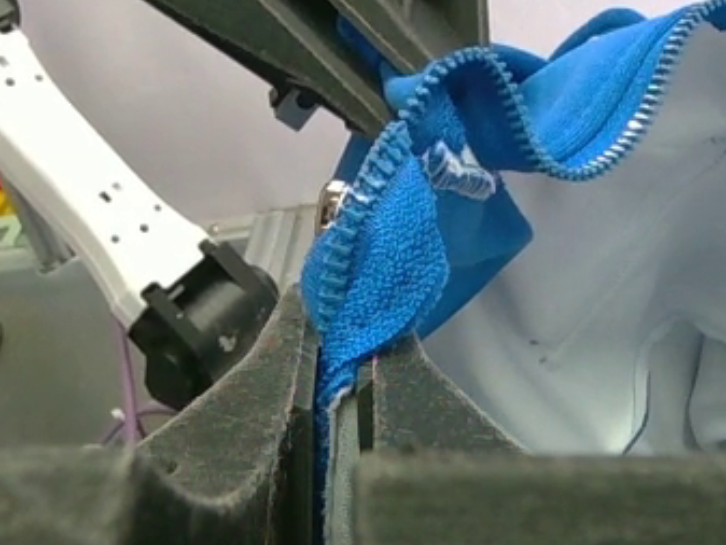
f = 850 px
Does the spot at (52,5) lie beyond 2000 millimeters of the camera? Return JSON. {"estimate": false}
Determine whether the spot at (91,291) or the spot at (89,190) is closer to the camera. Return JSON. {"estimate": "spot at (89,190)"}
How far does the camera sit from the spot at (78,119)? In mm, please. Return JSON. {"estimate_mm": 523}
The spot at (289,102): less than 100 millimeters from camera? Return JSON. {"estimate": false}
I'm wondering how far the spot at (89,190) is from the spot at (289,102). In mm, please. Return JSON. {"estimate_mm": 303}
